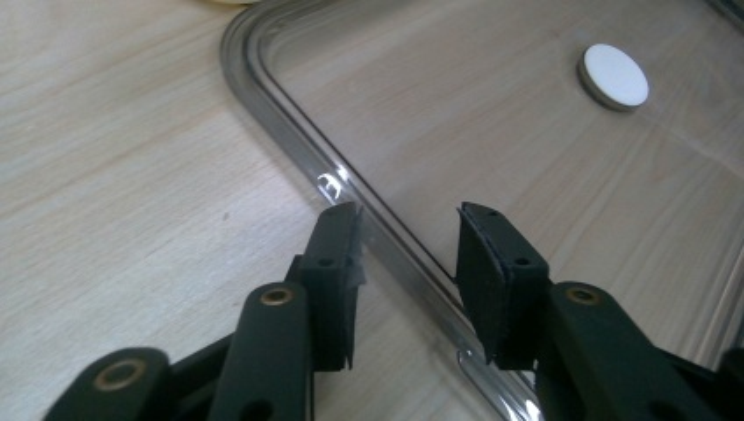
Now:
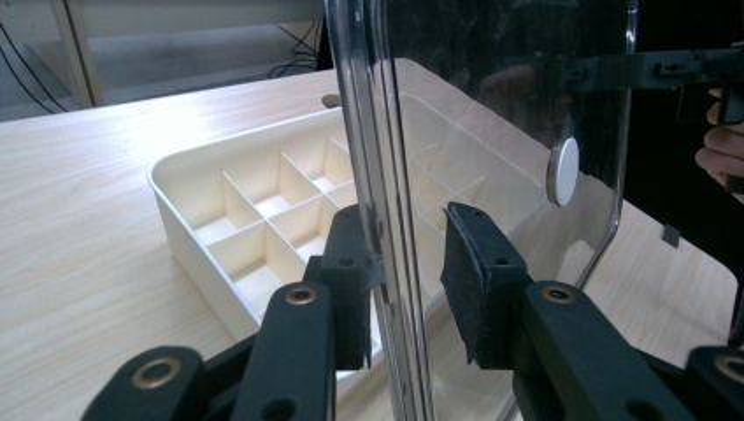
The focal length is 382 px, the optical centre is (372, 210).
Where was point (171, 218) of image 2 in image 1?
out of view
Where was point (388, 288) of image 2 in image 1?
moved
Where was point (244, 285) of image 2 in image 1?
out of view
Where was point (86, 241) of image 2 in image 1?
out of view
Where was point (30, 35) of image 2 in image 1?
out of view
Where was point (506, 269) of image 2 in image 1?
on the gripper
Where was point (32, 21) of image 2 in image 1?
out of view
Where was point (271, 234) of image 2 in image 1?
out of view
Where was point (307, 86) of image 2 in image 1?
out of view
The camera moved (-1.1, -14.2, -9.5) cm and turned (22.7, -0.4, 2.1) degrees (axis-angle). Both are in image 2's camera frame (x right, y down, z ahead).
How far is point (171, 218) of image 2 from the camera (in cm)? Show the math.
Match in image 1: out of view, so can't triangulate
Depth by eye ≈ 25.0 cm
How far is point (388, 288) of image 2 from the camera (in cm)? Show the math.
Match in image 1: it moved, so can't triangulate
Depth by eye ≈ 8.3 cm
